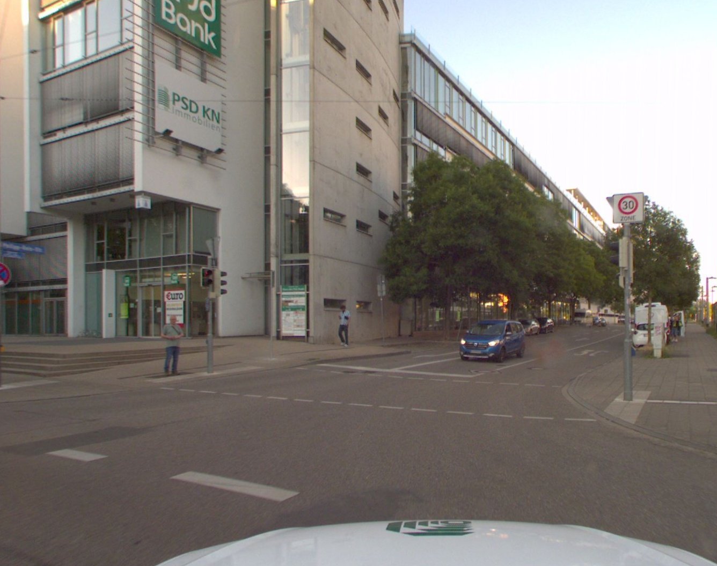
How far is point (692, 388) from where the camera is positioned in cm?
1142

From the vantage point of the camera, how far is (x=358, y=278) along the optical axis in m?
28.3

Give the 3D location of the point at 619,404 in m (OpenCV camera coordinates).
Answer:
(5.11, 2.34, 9.48)

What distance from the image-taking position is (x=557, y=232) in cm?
3639

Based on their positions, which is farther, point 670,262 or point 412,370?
point 670,262

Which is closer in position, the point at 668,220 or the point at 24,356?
the point at 24,356

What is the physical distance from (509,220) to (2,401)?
72.6 feet

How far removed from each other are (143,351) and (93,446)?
12646mm

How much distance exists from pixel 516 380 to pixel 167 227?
1970cm

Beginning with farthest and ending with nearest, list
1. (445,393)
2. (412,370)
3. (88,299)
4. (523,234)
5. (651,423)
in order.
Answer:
(88,299), (523,234), (412,370), (445,393), (651,423)

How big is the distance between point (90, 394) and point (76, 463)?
23.0 ft

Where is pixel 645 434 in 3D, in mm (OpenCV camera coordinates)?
(3982, 2063, 6634)

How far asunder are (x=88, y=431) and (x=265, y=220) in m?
22.1

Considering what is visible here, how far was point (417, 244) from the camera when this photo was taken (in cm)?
2680

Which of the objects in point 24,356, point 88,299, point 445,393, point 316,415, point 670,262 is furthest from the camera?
point 88,299

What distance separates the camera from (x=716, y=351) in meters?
23.2

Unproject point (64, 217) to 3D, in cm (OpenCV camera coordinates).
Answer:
(-1537, -336, 3021)

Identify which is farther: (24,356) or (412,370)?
(24,356)

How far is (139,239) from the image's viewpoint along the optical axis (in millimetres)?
28311

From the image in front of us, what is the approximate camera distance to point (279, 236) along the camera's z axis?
85.5 feet

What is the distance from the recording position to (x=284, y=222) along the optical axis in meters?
26.6

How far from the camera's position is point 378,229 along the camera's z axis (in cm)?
3126

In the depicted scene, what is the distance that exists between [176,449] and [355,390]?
6.36 metres
